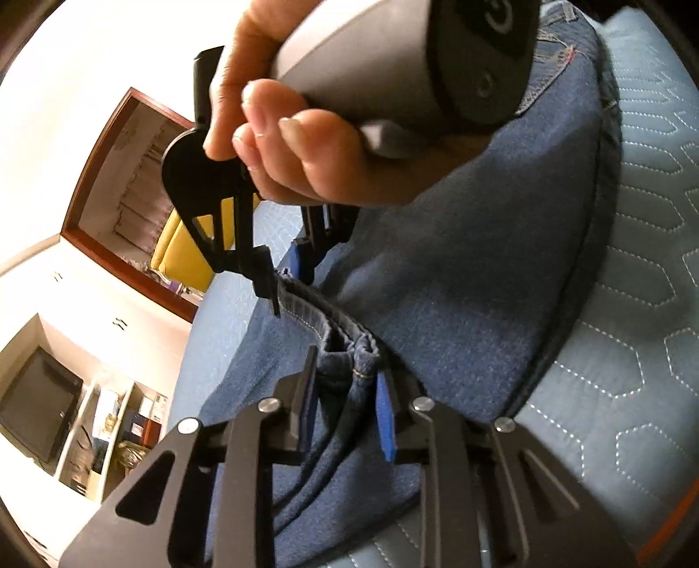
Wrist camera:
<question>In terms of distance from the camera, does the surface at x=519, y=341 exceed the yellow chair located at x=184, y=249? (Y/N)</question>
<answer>N</answer>
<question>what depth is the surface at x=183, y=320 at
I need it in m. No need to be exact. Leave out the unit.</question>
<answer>2.4</answer>
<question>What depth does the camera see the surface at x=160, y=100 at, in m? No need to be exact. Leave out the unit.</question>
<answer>1.5</answer>
